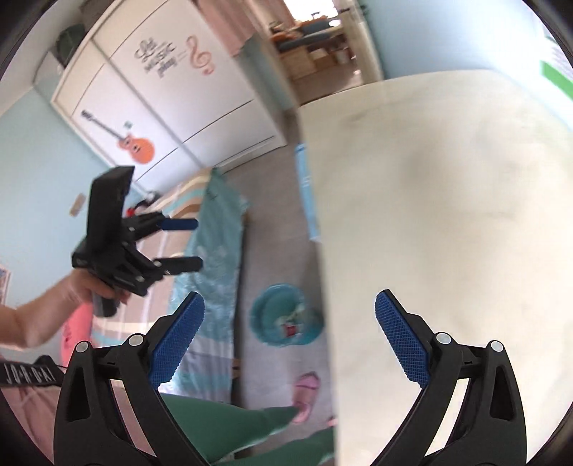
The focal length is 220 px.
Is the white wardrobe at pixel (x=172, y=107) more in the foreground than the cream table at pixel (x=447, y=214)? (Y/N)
N.
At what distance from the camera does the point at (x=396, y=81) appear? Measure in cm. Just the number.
40.7
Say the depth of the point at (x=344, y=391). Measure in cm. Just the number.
16.8
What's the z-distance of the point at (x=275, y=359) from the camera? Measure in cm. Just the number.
91.2
